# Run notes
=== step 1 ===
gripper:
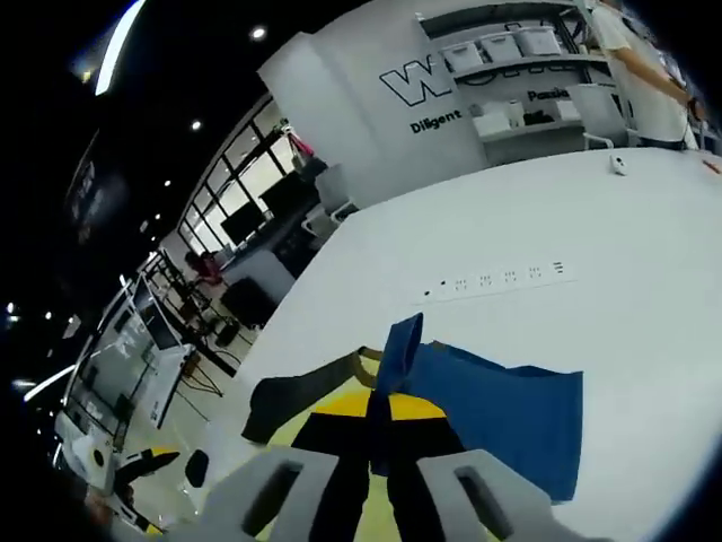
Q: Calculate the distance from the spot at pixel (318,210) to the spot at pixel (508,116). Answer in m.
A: 1.93m
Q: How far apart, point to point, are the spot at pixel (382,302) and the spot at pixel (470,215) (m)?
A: 0.31m
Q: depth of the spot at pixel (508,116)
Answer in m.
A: 1.25m
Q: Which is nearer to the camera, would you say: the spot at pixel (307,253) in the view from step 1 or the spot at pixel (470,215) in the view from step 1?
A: the spot at pixel (470,215) in the view from step 1
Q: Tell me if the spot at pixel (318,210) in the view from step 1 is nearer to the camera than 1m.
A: no
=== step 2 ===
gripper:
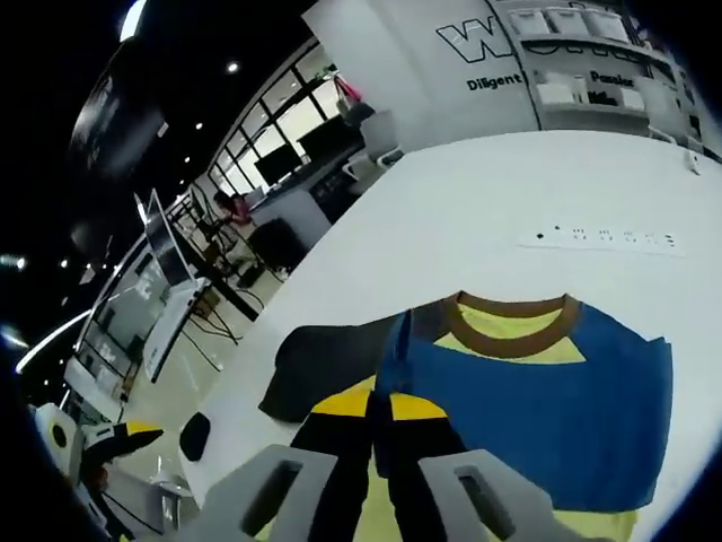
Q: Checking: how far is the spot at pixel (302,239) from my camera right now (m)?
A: 2.32m
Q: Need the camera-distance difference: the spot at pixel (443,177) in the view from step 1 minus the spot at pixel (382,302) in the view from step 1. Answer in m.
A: 1.77m
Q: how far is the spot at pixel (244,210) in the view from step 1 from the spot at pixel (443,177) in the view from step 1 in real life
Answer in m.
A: 2.32m
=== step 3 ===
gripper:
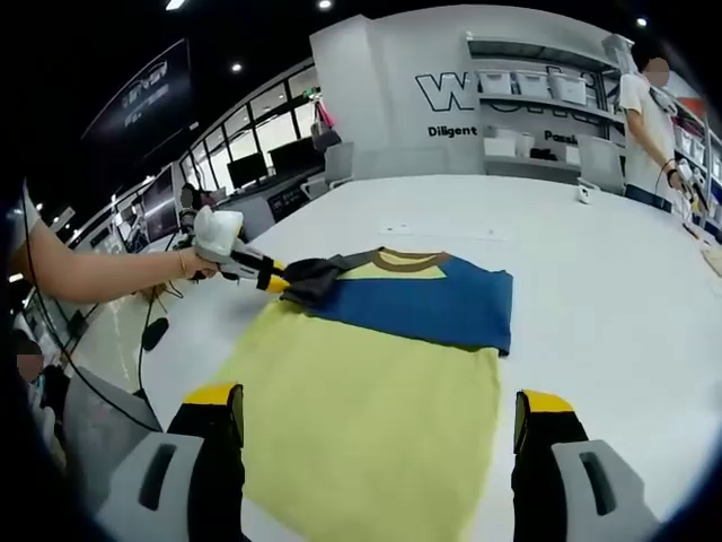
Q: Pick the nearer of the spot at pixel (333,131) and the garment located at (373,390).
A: the garment located at (373,390)
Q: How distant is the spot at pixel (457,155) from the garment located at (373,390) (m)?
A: 2.63m
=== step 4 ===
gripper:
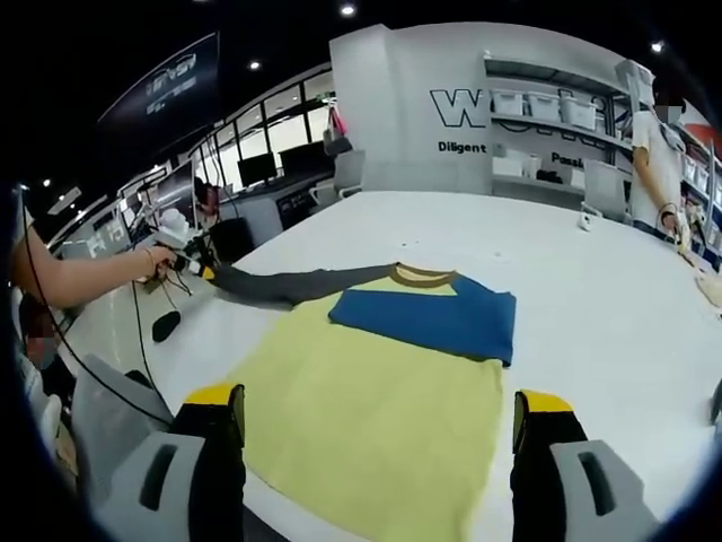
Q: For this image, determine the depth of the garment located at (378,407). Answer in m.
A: 0.24m
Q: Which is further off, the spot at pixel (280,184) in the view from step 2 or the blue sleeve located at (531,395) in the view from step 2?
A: the spot at pixel (280,184) in the view from step 2
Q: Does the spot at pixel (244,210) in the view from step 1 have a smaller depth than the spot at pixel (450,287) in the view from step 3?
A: no
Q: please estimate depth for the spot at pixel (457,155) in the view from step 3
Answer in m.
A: 2.20m
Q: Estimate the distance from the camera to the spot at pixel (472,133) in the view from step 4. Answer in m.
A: 2.03m
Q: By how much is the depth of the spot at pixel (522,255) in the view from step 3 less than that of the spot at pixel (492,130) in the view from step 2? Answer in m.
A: 1.36m
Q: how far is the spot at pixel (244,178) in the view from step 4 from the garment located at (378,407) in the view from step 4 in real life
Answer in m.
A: 2.96m
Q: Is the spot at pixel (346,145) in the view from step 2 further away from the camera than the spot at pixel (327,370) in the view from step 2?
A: yes
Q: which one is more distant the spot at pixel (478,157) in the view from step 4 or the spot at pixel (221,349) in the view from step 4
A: the spot at pixel (478,157) in the view from step 4
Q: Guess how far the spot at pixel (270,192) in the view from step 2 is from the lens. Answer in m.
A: 2.43m
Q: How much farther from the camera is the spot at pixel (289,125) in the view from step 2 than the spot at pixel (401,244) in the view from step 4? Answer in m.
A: 2.57m
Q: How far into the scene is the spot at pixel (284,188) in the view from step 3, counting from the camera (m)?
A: 2.11m
